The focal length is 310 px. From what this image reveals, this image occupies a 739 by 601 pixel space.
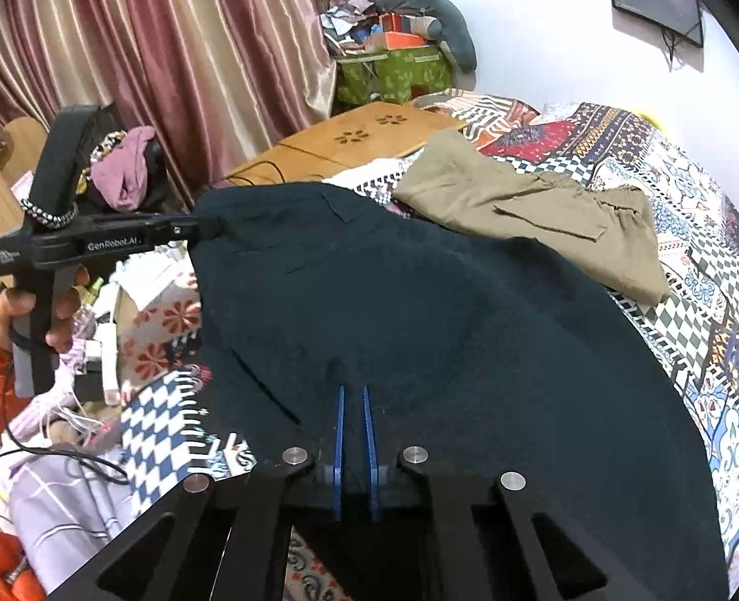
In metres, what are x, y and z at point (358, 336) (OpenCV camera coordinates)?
(-0.007, 0.022, 0.189)

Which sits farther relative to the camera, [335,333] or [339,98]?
[339,98]

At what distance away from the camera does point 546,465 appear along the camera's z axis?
0.369 ft

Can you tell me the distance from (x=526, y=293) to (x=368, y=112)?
780 millimetres

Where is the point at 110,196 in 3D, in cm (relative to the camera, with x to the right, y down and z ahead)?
(-90.4, -39.2, 78.8)

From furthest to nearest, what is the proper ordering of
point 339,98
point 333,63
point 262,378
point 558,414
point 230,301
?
point 339,98
point 333,63
point 230,301
point 262,378
point 558,414

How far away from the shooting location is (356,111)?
78.6 centimetres

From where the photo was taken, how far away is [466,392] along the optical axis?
5.81 inches

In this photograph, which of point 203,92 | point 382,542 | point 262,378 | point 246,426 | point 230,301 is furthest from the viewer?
point 203,92

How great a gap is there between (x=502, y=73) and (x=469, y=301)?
160.6 cm

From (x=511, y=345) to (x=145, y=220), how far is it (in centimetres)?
23.5

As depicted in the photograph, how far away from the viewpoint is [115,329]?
50.3 cm

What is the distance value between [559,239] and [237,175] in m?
0.65

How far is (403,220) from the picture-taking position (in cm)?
28.7

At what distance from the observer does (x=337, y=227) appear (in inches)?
11.29

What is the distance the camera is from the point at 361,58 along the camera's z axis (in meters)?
1.19

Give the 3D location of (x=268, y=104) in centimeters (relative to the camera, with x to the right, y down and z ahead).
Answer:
(-48.3, -99.2, 129.2)

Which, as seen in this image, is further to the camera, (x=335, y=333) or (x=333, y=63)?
(x=333, y=63)

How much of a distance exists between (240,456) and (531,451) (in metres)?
0.14

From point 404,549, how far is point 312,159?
669mm

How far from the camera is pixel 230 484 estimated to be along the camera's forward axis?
6.5 cm

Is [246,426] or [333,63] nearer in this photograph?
[246,426]

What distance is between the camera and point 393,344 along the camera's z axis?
0.18m
